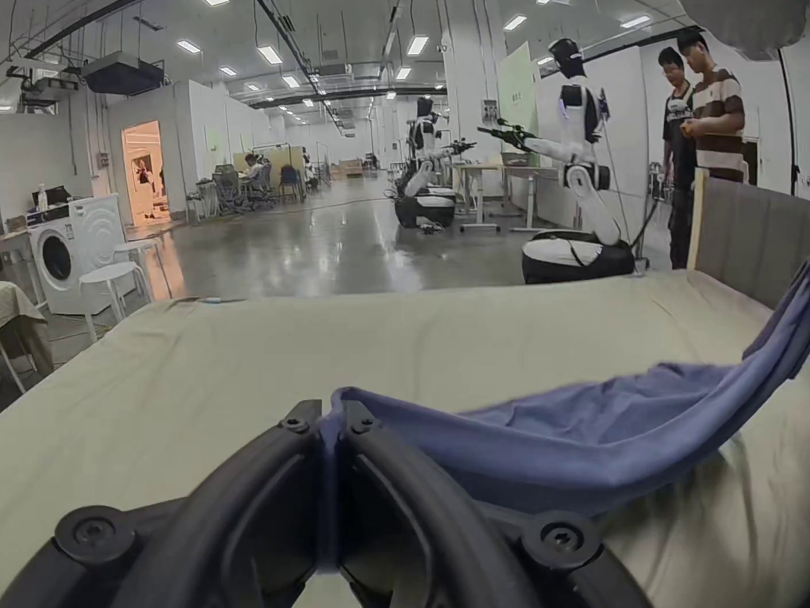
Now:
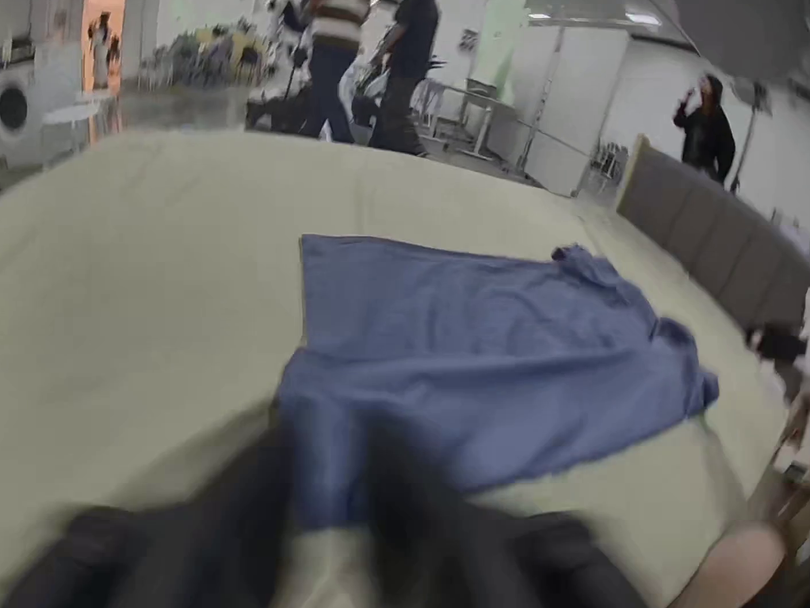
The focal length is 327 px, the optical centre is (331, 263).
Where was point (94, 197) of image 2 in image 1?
[98, 426]
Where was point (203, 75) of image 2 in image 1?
[248, 201]
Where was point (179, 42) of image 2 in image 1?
[218, 174]
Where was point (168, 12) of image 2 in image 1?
[203, 146]
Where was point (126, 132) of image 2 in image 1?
[148, 310]
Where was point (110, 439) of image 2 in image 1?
out of view
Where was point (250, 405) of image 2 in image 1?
out of view
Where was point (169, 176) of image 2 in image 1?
[180, 393]
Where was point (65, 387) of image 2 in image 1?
out of view
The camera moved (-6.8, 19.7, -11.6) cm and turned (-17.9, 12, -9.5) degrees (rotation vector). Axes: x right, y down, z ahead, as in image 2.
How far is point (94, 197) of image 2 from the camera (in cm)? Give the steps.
In image 1: (98, 426)
Lens distortion: too large to triangulate
Depth by eye ≈ 49.2 cm
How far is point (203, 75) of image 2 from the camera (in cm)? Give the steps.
In image 1: (248, 201)
Lens distortion: too large to triangulate
Depth by eye ≈ 560.4 cm
